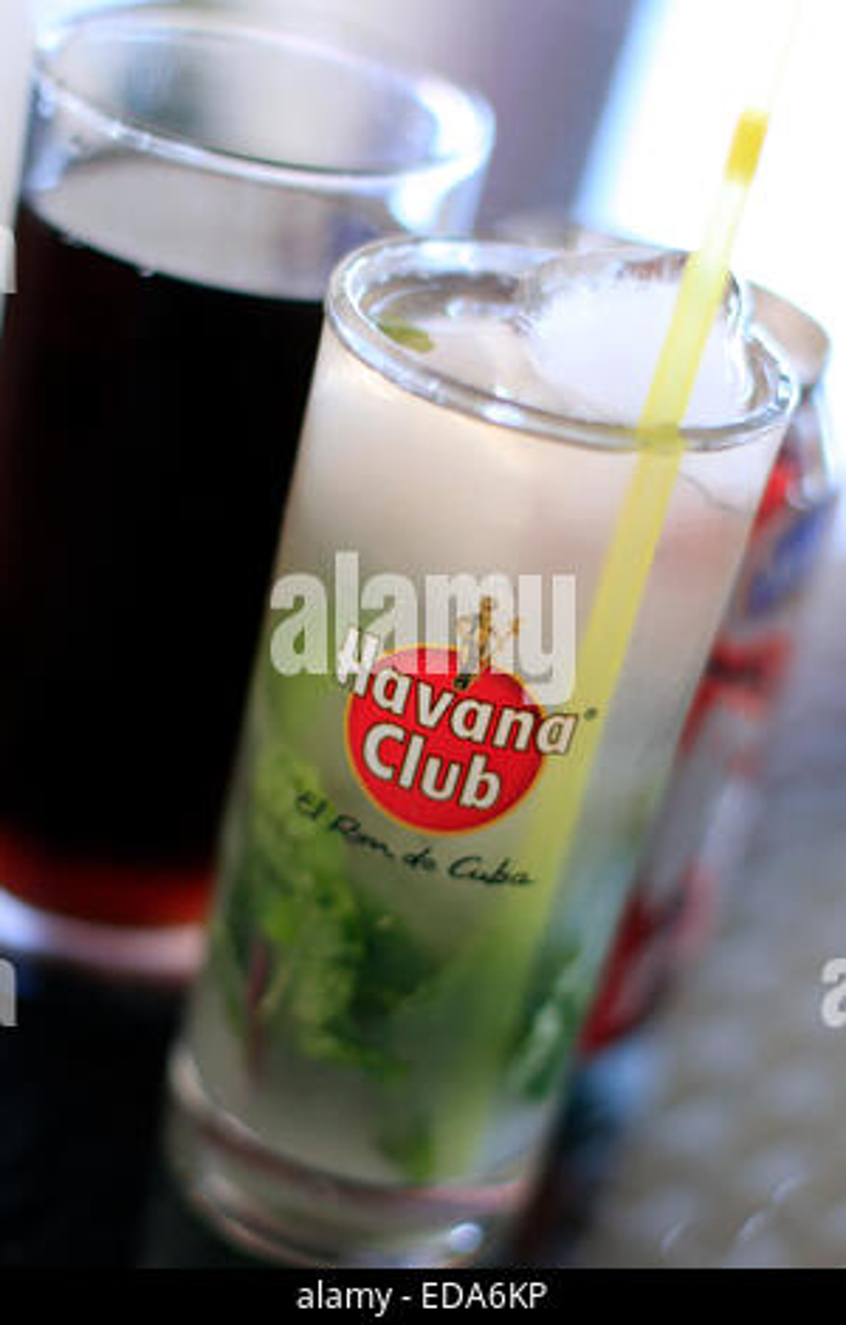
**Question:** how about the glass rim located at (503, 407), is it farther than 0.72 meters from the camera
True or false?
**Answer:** False

